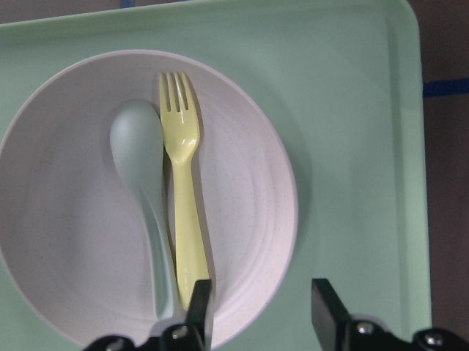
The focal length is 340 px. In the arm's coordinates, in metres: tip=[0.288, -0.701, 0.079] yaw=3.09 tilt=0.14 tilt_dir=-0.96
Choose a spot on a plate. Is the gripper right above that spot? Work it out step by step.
Plate: pixel (74, 244)
Where the gripper would land: (263, 266)
Gap right in the image ≈ -0.134 m
Gap up in the image ≈ 0.013 m
Image right, in the arm's axes = (cos(yaw), sin(yaw)) = (cos(3.09), sin(3.09)) = (-0.999, 0.052)
Image up, in the arm's axes = (-sin(yaw), cos(yaw)) = (-0.052, -0.999)
Move = gap right · image right + gap up · image up = -0.134 · (-0.999, 0.052) + 0.013 · (-0.052, -0.999) = (0.133, -0.020) m
Goal = tip + move = (0.288, -0.701) + (0.133, -0.020) = (0.421, -0.721) m
Distance to move = √(0.133² + (-0.020)²) = 0.134 m
Lined up (within 0.02 m)? 0.134 ≥ 0.02, so no
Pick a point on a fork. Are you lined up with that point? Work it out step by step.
Fork: pixel (178, 111)
Where the gripper would land: (263, 266)
Gap right in the image ≈ -0.052 m
Gap up in the image ≈ 0.102 m
Image right, in the arm's axes = (cos(yaw), sin(yaw)) = (cos(3.09), sin(3.09)) = (-0.999, 0.052)
Image up, in the arm's axes = (-sin(yaw), cos(yaw)) = (-0.052, -0.999)
Move = gap right · image right + gap up · image up = -0.052 · (-0.999, 0.052) + 0.102 · (-0.052, -0.999) = (0.047, -0.105) m
Goal = tip + move = (0.288, -0.701) + (0.047, -0.105) = (0.335, -0.806) m
Distance to move = √(0.047² + (-0.105)²) = 0.115 m
Lined up (within 0.02 m)? 0.115 ≥ 0.02, so no
